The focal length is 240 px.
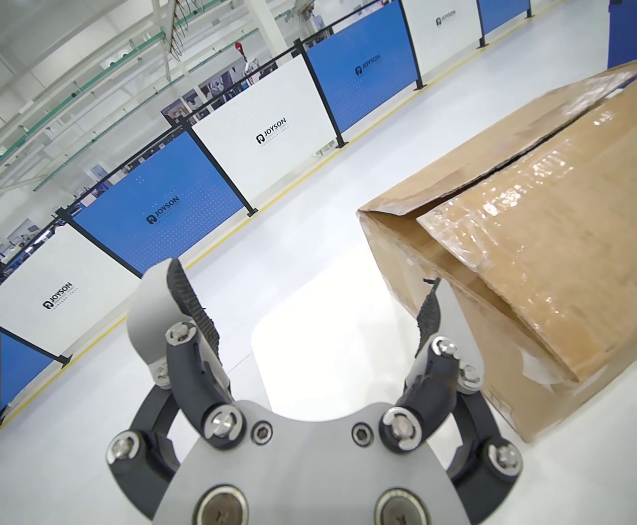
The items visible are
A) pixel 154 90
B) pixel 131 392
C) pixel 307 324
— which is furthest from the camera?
pixel 154 90

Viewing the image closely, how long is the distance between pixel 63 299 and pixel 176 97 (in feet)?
25.562

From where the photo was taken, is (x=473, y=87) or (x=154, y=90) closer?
(x=473, y=87)

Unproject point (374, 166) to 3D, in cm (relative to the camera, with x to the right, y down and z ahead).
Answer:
(59.4, -93.1, 216.9)

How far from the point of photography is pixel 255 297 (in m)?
1.686

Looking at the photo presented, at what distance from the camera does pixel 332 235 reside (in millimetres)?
1742

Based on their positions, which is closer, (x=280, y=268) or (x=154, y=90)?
(x=280, y=268)

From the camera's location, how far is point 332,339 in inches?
14.92

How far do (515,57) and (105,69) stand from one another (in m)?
9.288

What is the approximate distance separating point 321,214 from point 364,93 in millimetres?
1911

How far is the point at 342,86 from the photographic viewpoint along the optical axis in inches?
105.12

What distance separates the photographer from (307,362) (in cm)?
37.5

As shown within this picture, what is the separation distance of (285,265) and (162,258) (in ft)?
5.666

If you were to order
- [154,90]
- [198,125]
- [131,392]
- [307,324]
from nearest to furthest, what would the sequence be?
[307,324], [131,392], [198,125], [154,90]

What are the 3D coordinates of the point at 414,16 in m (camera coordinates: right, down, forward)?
(1.269, -3.062, 2.650)

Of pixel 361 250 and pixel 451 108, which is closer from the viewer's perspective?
pixel 361 250

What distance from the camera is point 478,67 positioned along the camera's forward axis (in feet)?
8.836

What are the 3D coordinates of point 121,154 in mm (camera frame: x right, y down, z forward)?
(-6026, -3623, 7268)

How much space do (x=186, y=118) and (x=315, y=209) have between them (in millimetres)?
1541

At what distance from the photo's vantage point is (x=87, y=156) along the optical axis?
6886mm

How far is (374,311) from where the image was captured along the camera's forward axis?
0.373 metres

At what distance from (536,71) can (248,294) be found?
3361 mm

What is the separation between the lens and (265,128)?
2.508 meters
